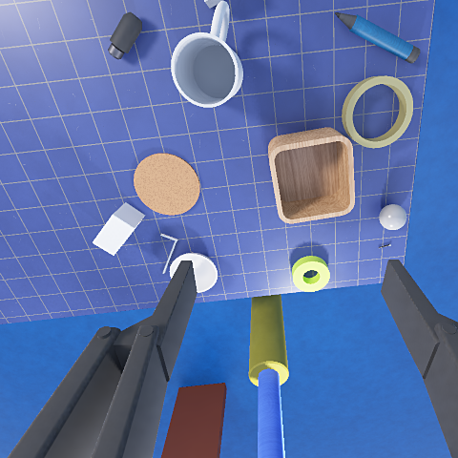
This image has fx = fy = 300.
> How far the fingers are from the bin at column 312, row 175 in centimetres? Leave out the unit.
34.6
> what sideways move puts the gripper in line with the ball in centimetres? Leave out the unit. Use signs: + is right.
+18.5
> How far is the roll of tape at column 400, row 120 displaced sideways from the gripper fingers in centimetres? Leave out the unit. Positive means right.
+18.0
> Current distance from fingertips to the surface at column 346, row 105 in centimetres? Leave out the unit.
34.2
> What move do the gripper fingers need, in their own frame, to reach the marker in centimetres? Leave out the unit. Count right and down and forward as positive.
(+13.2, -12.1, +33.0)
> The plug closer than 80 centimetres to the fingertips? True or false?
true
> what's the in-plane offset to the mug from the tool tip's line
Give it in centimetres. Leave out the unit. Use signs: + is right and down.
(-9.2, -9.1)
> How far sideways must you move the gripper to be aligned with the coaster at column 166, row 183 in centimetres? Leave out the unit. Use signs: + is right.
-17.4
